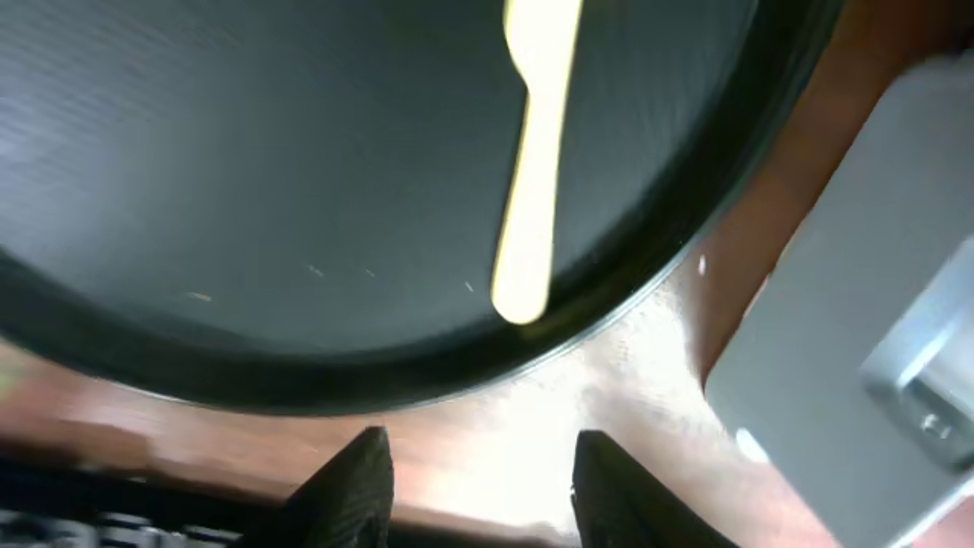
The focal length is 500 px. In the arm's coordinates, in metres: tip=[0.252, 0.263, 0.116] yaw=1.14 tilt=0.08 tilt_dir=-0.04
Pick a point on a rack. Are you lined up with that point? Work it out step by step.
Rack: at (853, 350)
Going straight down, the gripper lands at: (474, 209)
Offset right in the picture ≈ 0.128 m
Offset up in the picture ≈ -0.027 m
Picture right, in the arm's axes = (cos(yaw), sin(yaw)) = (cos(1.14), sin(1.14)) = (0.418, 0.909)
Picture up, in the arm's axes = (-sin(yaw), cos(yaw)) = (-0.909, 0.418)
Move = offset right * picture right + offset up * picture up = 0.128 * (0.418, 0.909) + (-0.027) * (-0.909, 0.418) = (0.078, 0.105) m
Target = tip + move = (0.252, 0.263) + (0.078, 0.105) = (0.330, 0.368) m
Length of the move = sqrt(0.078^2 + 0.105^2) = 0.131 m
Lined up (within 0.02 m)? 0.131 >= 0.02, so no
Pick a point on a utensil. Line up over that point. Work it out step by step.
Utensil: at (531, 168)
Going straight down, the gripper lands at: (474, 209)
Offset right in the picture ≈ 0.022 m
Offset up in the picture ≈ 0.019 m
Picture right, in the arm's axes = (cos(yaw), sin(yaw)) = (cos(1.14), sin(1.14)) = (0.418, 0.909)
Picture up, in the arm's axes = (-sin(yaw), cos(yaw)) = (-0.909, 0.418)
Move = offset right * picture right + offset up * picture up = 0.022 * (0.418, 0.909) + 0.019 * (-0.909, 0.418) = (-0.008, 0.028) m
Target = tip + move = (0.252, 0.263) + (-0.008, 0.028) = (0.244, 0.291) m
Length of the move = sqrt((-0.008)^2 + 0.028^2) = 0.029 m
Lined up to begin with (within 0.02 m)? 0.029 >= 0.02, so no
